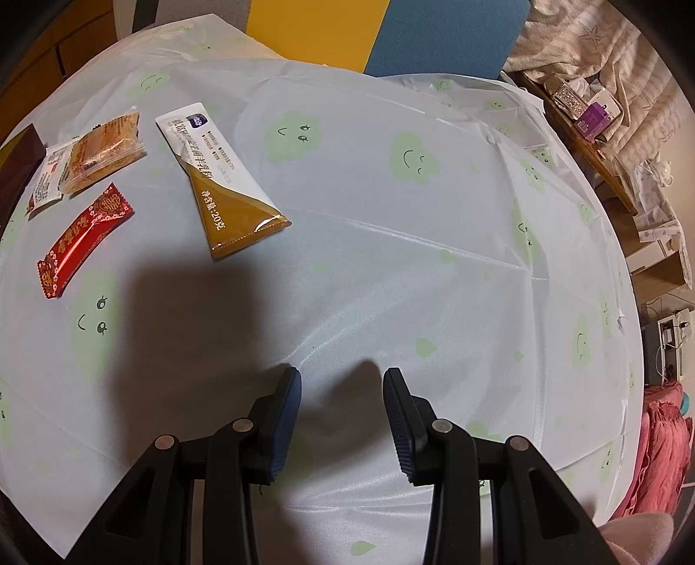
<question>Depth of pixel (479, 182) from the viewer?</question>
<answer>0.205 m</answer>
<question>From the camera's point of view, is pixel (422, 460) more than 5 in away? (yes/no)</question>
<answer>no</answer>
